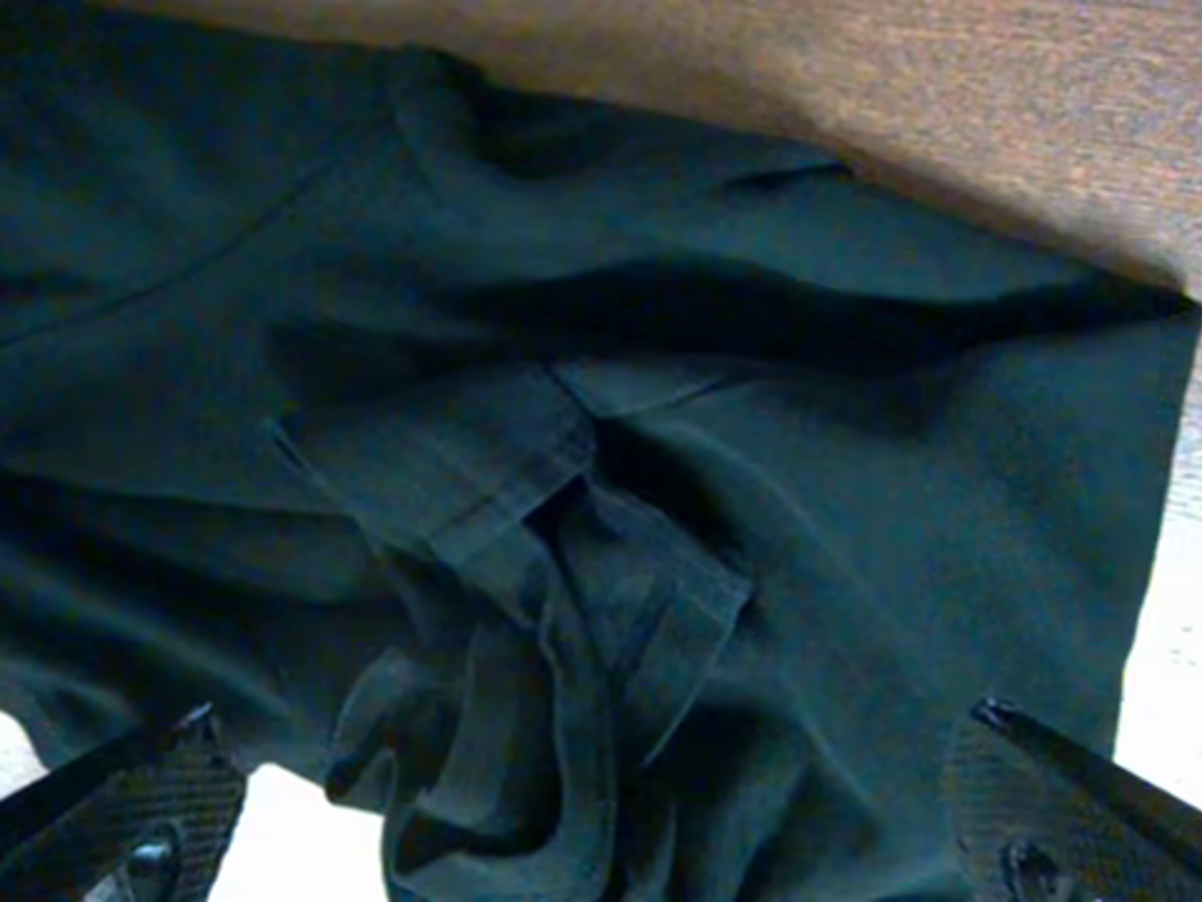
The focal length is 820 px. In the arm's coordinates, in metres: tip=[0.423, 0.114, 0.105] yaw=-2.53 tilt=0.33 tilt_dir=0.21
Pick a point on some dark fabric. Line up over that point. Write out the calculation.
Dark fabric: pixel (426, 412)
Spot straight below the gripper: (713, 495)
Error right in the image ≈ -0.064 m
Error up in the image ≈ 0.015 m
Image right, in the arm's axes = (cos(yaw), sin(yaw)) = (cos(-2.53), sin(-2.53)) = (-0.819, -0.574)
Image up, in the arm's axes = (-sin(yaw), cos(yaw)) = (0.574, -0.819)
Move = error right * image right + error up * image up = -0.064 * (-0.819, -0.574) + 0.015 * (0.574, -0.819) = (0.061, 0.024) m
New position = tip + move = (0.423, 0.114) + (0.061, 0.024) = (0.484, 0.138) m
Distance to move = sqrt(0.061^2 + 0.024^2) = 0.066 m
Lined up before moving (within 0.02 m)? 0.066 >= 0.02, so no
